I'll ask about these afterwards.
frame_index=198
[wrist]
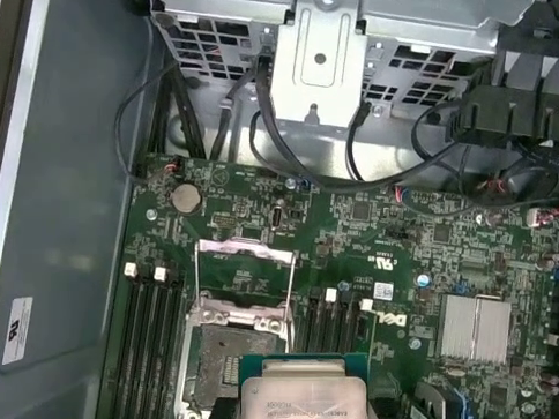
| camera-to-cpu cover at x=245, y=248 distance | 12.4in |
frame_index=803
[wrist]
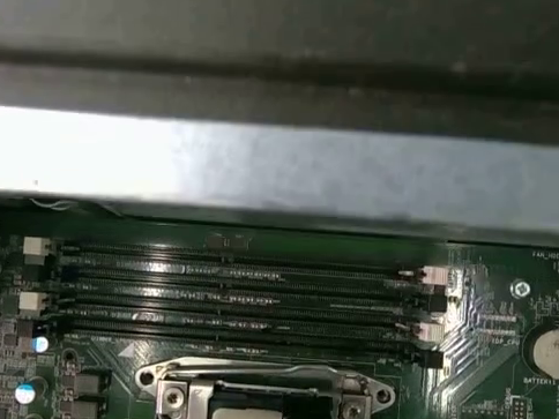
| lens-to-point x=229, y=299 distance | 7.1in |
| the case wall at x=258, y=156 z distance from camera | 1.4in |
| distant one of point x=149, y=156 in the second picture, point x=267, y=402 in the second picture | point x=267, y=402 in the second picture |
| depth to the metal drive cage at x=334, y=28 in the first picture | 10.0in |
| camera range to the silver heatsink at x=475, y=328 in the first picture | 11.8in |
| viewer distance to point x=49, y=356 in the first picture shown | 9.4in |
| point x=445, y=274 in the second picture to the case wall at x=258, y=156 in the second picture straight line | 5.8in |
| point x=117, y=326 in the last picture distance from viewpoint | 7.0in |
